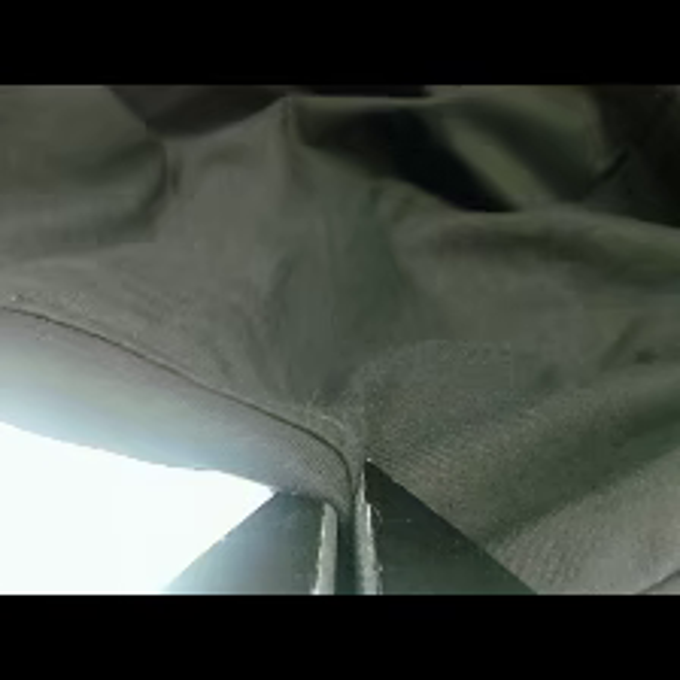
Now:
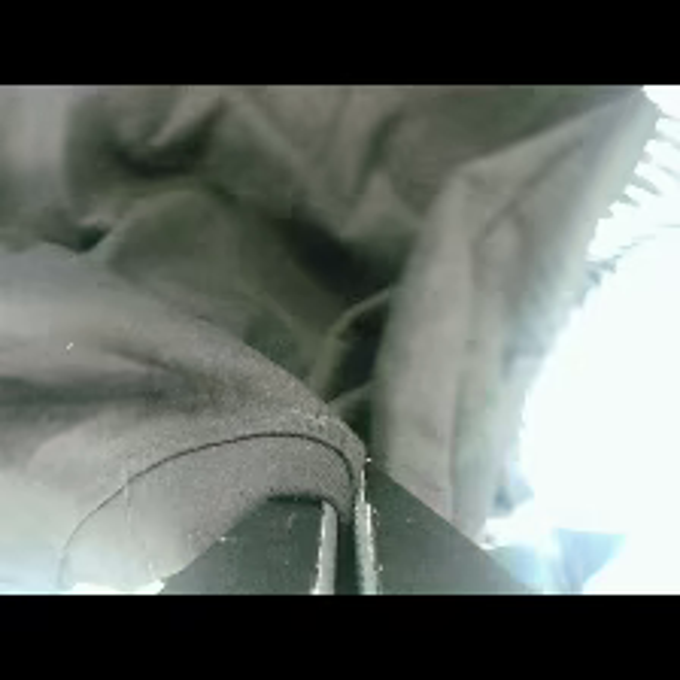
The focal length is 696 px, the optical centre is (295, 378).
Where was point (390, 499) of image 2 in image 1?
on the gripper
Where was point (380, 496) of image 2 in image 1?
on the gripper
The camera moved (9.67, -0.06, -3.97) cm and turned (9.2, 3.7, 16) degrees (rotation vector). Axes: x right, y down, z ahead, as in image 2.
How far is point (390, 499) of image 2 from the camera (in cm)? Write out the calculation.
Same point in image 1: it moves with the camera, so can't triangulate
Depth by eye ≈ 13.6 cm
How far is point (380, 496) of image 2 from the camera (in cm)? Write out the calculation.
Same point in image 1: it moves with the camera, so can't triangulate
Depth by eye ≈ 13.9 cm
